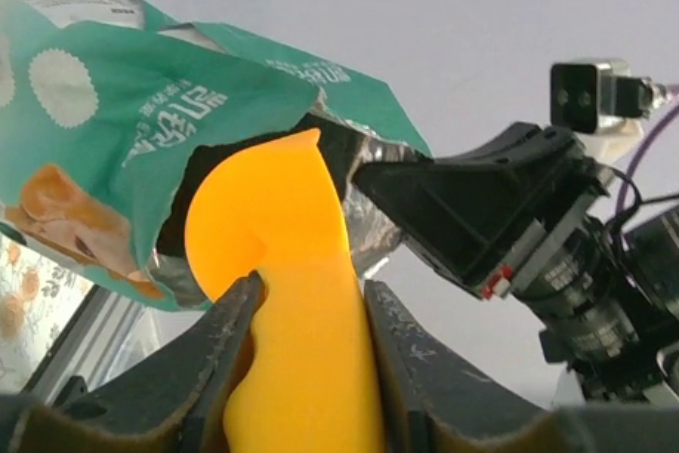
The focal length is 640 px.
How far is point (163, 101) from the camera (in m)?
0.299
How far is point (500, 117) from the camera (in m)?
0.713
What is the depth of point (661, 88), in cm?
35.8
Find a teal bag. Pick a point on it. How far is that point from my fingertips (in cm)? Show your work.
Where the fingertips would meet: pixel (310, 289), depth ≈ 14.9 cm
Teal bag: pixel (96, 92), depth ≈ 31.2 cm
Forward = object depth - fingertip depth = 31.2 - 14.9 = 16.3 cm
Right of the fingertips ≈ -10.7 cm
Down from the fingertips ≈ -7.6 cm
Distance = sqrt(forward^2 + right^2 + down^2) = sqrt(16.3^2 + (-10.7)^2 + (-7.6)^2) = 20.9 cm
